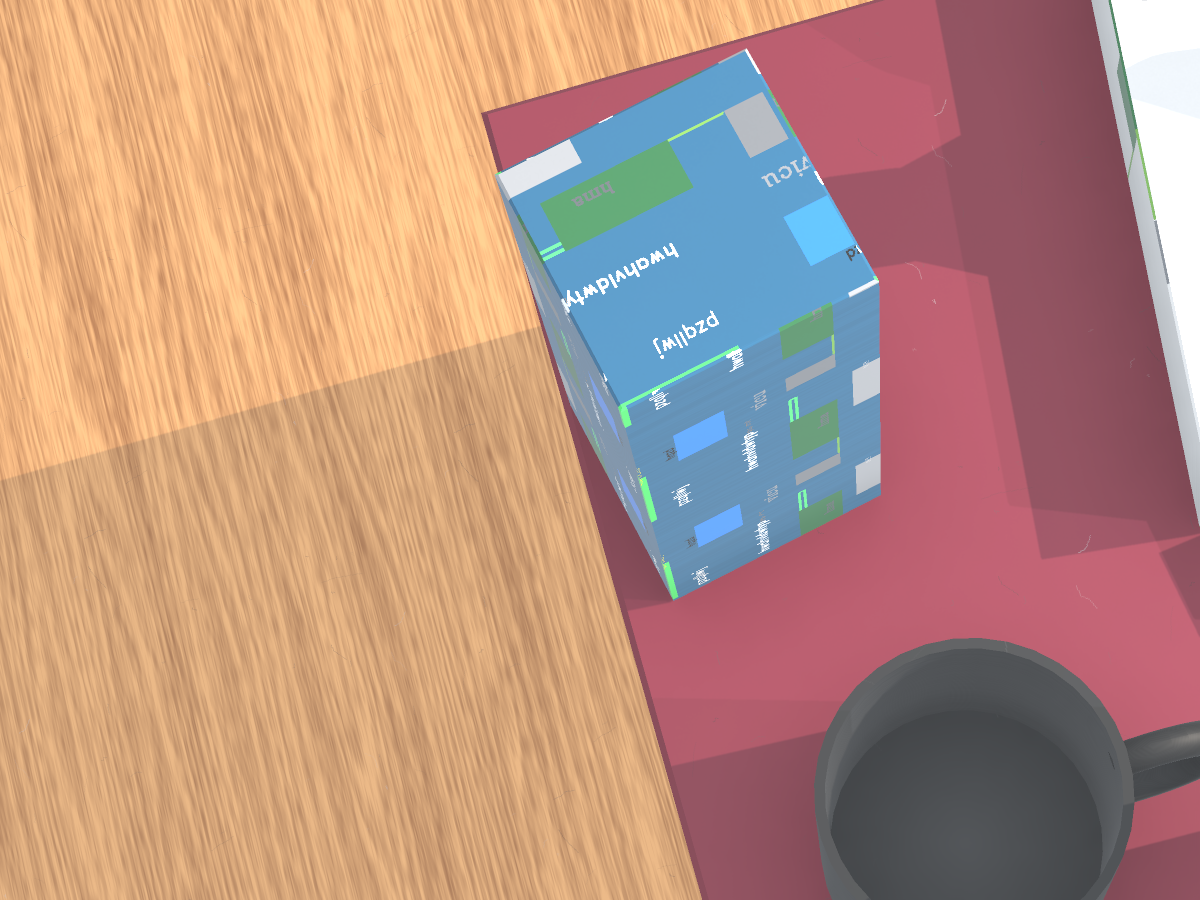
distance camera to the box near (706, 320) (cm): 78.5
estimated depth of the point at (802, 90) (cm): 101.8
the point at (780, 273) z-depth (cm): 78.6
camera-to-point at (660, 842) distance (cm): 172.3
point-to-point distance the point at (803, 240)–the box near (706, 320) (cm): 3.2
